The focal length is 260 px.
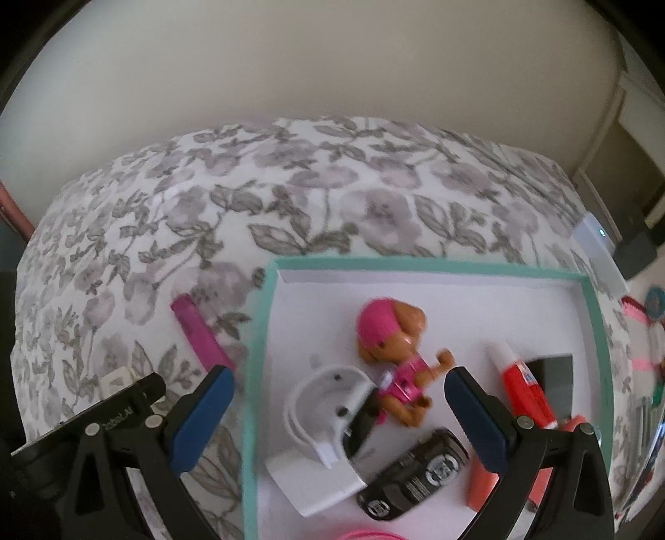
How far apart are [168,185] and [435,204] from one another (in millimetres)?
328

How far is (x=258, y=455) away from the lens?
0.14 metres

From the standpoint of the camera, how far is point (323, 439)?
0.10 meters

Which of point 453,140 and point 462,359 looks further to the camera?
point 453,140

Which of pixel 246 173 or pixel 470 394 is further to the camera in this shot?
pixel 246 173

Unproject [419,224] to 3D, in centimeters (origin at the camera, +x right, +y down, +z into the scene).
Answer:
(7.3, -6.1, 21.5)

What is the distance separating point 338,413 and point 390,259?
4.08 inches

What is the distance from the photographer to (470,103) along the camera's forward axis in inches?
10.96

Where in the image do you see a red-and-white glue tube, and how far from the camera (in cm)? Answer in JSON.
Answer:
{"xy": [519, 382], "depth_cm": 12.3}

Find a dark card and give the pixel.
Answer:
[552,373]

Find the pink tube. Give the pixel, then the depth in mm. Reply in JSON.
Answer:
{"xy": [200, 331], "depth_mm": 172}

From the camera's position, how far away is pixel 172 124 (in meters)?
0.33

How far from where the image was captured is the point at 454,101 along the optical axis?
283 mm

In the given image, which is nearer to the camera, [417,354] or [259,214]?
[417,354]

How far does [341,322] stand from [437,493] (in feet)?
0.46

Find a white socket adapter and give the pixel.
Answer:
[328, 411]

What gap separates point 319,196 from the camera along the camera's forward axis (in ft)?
0.75

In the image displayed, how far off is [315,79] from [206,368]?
1.308ft

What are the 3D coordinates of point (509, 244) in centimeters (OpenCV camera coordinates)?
(16.7, -4.7, 20.5)

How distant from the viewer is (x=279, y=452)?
14.0cm

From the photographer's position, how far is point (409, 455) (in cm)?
12.7

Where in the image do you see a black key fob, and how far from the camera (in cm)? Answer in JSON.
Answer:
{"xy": [416, 472], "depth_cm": 10.9}
